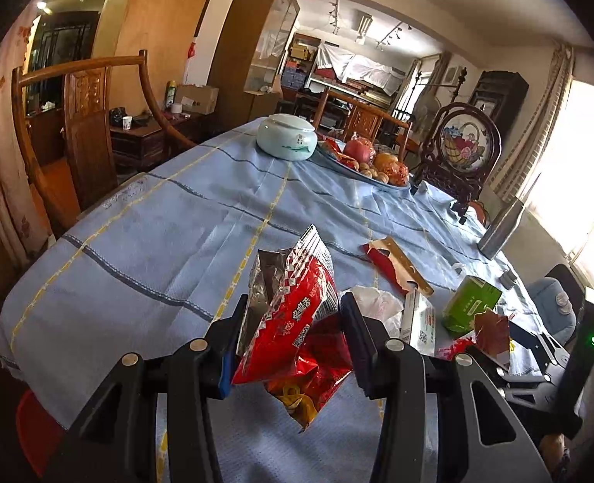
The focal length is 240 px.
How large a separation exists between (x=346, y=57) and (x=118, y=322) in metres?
5.053

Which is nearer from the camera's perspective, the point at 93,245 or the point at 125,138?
the point at 93,245

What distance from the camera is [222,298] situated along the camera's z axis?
0.192 m

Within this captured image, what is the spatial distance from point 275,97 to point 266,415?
10.213 ft

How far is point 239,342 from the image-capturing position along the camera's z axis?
86mm

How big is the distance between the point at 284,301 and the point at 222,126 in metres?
2.444

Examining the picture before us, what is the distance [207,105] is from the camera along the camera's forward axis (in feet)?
5.850

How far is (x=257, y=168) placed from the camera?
405 millimetres

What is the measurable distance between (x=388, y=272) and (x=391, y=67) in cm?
488.1

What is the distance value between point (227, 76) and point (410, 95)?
3079mm

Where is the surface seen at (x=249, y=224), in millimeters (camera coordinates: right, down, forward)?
(-56, -20, 280)

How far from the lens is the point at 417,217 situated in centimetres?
49.5

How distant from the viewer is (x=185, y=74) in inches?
69.77

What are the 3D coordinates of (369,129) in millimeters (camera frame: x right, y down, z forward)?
(396, -616, 1165)

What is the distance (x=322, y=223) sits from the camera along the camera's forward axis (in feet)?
1.084

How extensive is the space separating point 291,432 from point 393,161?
0.633 meters

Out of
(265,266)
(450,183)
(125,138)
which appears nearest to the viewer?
(265,266)

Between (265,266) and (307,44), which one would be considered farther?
(307,44)

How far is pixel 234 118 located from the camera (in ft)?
6.746

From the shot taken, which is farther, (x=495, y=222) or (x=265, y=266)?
(x=495, y=222)

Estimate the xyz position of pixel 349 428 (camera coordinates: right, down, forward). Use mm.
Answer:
(39, 137, 132)

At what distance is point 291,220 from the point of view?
31.3cm

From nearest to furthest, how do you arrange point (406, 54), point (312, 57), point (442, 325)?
point (442, 325) < point (406, 54) < point (312, 57)
